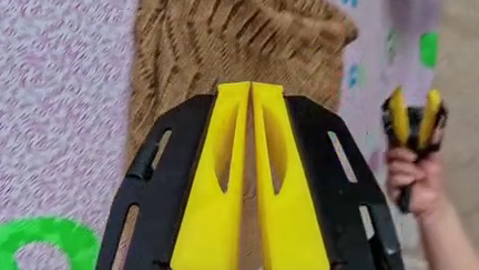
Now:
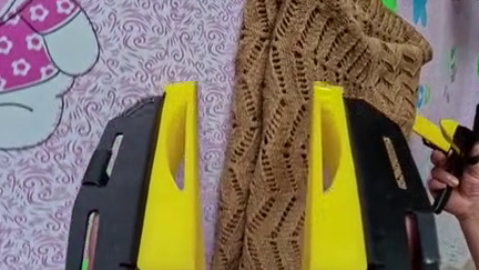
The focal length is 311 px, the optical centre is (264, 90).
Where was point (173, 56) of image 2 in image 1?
[69, 26]
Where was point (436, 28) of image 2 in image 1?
[369, 11]
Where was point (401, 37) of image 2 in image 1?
[323, 15]
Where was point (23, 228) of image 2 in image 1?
out of view
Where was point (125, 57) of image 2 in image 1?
[23, 26]
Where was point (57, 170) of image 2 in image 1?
out of view
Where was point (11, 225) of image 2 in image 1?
out of view
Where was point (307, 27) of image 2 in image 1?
out of view
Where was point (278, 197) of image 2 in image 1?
hidden
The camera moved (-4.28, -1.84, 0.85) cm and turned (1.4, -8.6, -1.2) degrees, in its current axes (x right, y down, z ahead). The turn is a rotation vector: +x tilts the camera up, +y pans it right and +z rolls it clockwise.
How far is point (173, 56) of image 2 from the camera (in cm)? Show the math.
Match in image 1: (69, 26)
Lens distortion: too large to triangulate
Depth ≈ 18.8 cm
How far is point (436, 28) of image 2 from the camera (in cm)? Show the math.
Match in image 1: (369, 11)
Lens distortion: too large to triangulate
Depth ≈ 61.7 cm
